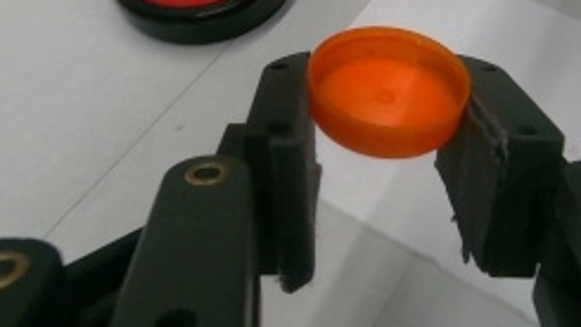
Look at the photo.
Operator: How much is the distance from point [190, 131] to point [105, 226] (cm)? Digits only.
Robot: 3.8
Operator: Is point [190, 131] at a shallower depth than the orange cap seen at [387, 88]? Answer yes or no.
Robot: No.
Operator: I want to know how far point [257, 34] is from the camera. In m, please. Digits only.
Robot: 0.184
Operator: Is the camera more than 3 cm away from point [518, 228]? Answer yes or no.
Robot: Yes.
